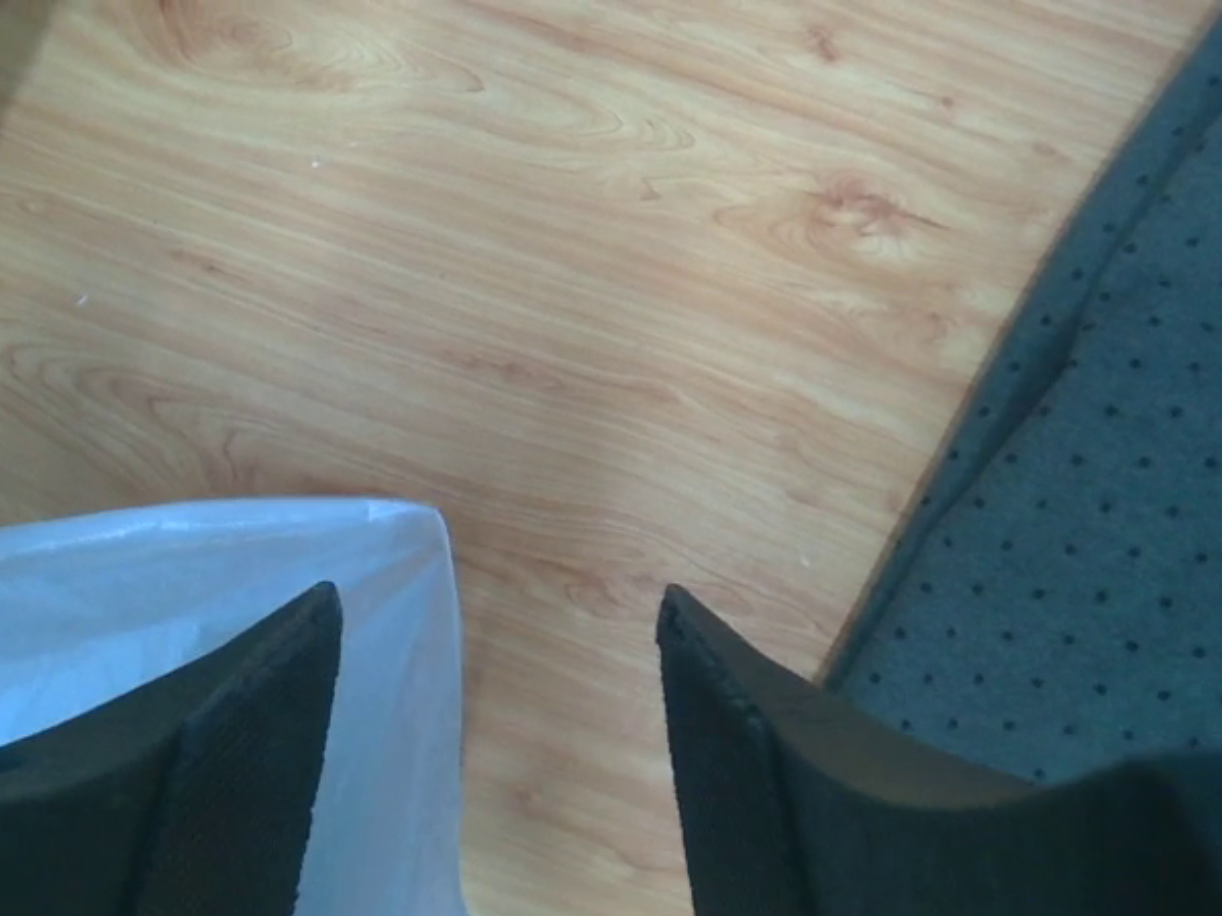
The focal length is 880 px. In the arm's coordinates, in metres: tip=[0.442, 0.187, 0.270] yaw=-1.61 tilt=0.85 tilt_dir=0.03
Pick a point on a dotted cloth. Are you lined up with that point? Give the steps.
Dotted cloth: pixel (1206, 447)
Spot straight below the gripper: (566, 518)
Gap right in the image ~ 0.244 m
Gap up in the image ~ 0.031 m
Image right, in the arm's axes = (cos(yaw), sin(yaw)) = (cos(-1.61), sin(-1.61)) = (-0.039, -0.999)
Image up, in the arm's axes = (-sin(yaw), cos(yaw)) = (0.999, -0.039)
Move = gap right * image right + gap up * image up = 0.244 * (-0.039, -0.999) + 0.031 * (0.999, -0.039) = (0.021, -0.245) m
Goal = tip + move = (0.442, 0.187) + (0.021, -0.245) = (0.463, -0.058) m
Distance to move = sqrt(0.021**2 + (-0.245)**2) = 0.246 m
Lined up (within 0.02 m)? 0.246 >= 0.02, so no
